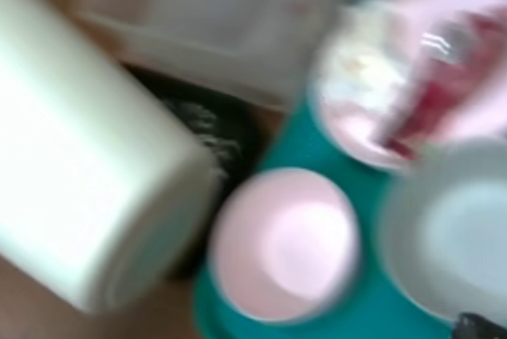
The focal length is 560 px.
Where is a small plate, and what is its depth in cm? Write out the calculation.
Pixel: (287, 252)
Endpoints: (286, 169), (286, 320)
Size in the image = 320 − 169 = 151 px
True size ≈ 11.6 cm
Distance from the camera = focal length × true size ÷ size in the image = 560 × 11.6 ÷ 151 = 43.0 cm
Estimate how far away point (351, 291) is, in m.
0.416
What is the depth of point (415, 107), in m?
0.431
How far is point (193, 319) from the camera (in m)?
0.501
